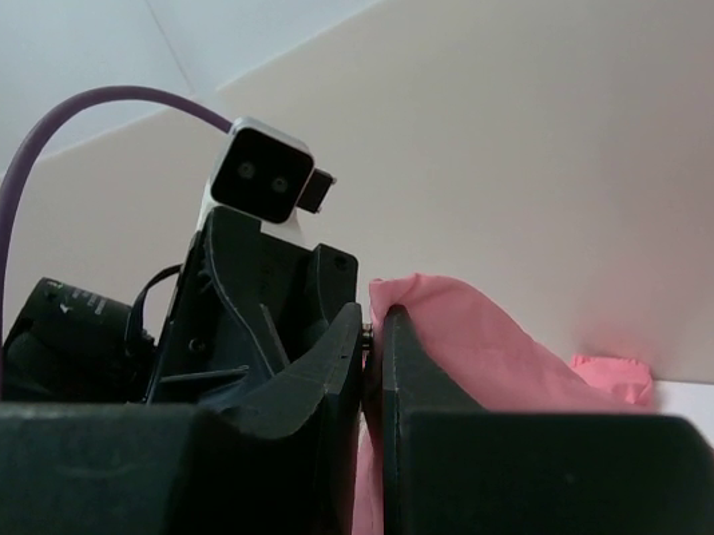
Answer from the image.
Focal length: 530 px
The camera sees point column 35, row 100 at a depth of 107.5 cm.
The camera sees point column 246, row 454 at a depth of 4.3 cm.
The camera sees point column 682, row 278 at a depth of 54.3 cm.
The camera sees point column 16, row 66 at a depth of 105.0 cm.
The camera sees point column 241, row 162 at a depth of 26.7 cm.
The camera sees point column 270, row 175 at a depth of 27.2 cm.
